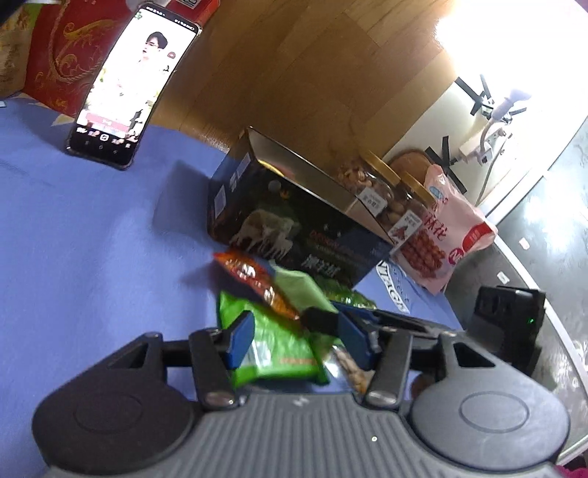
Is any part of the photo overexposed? Yes, the area at the upper right is very bright and washed out.
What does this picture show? It shows a gripper among small packets on a blue table, with an open dark box, a phone and some jars nearby.
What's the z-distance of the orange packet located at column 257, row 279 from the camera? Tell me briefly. About 20.7 cm.
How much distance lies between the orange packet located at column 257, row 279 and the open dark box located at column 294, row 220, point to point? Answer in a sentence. They're about 7.1 cm apart.
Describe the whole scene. A black gripper reaches over a blue surface towards some small, colourful packets beside an open dark box. A phone with its screen on lies to the left, and jars and a red and white bag stand behind the box. A wooden surface and a bright white area are in the background.
